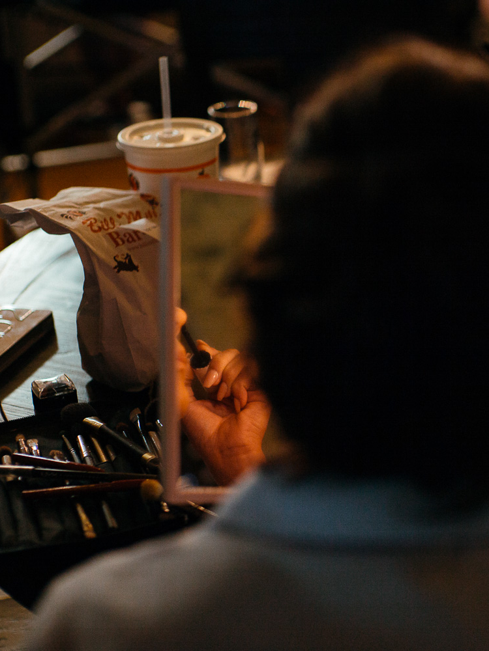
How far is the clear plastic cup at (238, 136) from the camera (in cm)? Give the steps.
Endpoints: (233, 99), (242, 179)
True span: about 7.8 cm
Apparent span = sqrt((242 - 233)^2 + (179 - 99)^2) = 81 px
Focal length: about 3640 px
Depth = focal length * true span / apparent span = 3640 * 7.8 / 81 = 350.5 cm
